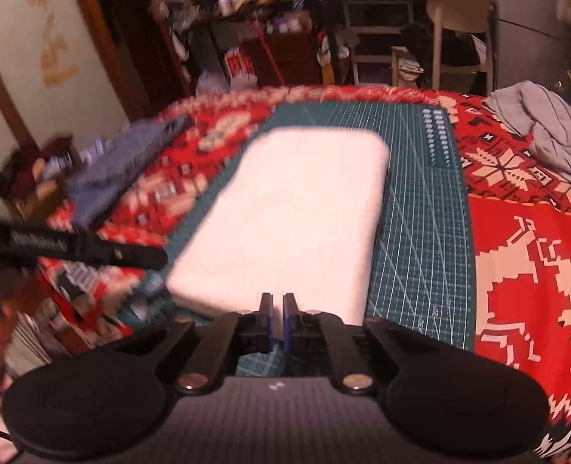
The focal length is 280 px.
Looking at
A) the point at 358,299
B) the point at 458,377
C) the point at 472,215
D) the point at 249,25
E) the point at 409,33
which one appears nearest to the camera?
the point at 458,377

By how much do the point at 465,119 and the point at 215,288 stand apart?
421mm

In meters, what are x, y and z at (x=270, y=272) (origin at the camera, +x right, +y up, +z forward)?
(-0.010, -0.027, 0.184)

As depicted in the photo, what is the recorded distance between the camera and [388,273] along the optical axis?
8.06 inches

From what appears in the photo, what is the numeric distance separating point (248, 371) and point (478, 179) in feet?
0.969

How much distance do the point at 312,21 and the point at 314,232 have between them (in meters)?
1.768

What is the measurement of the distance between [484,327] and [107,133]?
74.64 inches

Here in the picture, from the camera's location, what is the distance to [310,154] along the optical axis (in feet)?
0.815

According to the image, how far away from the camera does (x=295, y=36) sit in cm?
141.7

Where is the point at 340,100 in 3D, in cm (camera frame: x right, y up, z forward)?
(9.8, 23.3, 45.3)

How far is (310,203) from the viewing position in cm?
21.3

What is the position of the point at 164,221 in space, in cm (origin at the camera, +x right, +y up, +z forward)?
(-14.1, 1.2, 30.6)

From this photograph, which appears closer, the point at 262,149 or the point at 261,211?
the point at 261,211

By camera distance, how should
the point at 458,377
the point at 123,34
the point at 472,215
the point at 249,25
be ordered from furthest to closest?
1. the point at 123,34
2. the point at 249,25
3. the point at 472,215
4. the point at 458,377

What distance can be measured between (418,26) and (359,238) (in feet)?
3.200

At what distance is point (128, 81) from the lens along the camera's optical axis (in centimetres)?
143.0

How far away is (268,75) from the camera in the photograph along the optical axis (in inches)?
66.35

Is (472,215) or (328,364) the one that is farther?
(472,215)

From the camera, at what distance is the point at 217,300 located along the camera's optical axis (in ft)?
0.590

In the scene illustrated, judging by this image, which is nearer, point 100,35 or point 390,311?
point 390,311

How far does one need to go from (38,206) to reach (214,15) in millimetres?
1676

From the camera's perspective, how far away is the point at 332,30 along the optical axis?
1.243 meters

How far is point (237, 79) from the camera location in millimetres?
1731
